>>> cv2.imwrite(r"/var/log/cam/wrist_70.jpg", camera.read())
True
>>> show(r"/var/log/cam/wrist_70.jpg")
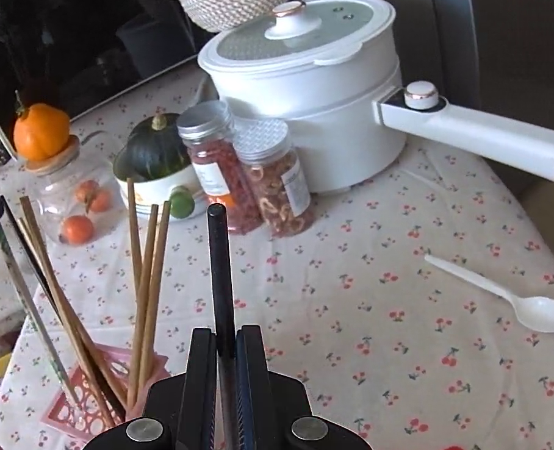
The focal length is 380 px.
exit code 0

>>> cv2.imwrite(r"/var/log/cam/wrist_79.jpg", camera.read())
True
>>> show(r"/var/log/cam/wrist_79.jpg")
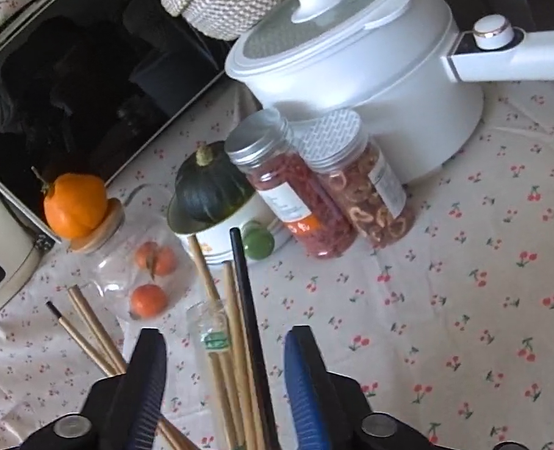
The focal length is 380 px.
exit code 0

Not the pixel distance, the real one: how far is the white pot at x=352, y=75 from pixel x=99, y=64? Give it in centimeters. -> Roughly 37.9 centimetres in a straight line.
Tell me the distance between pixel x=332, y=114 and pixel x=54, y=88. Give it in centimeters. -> Somewhere around 38.8 centimetres.
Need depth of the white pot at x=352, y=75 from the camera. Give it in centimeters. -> About 35.3 centimetres.
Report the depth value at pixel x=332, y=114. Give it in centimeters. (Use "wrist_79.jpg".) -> Depth: 37.6 centimetres.
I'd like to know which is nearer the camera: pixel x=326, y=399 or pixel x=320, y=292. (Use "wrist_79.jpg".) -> Going with pixel x=326, y=399.
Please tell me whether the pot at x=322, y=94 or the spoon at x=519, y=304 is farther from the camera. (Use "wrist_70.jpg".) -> The pot, it's more distant.
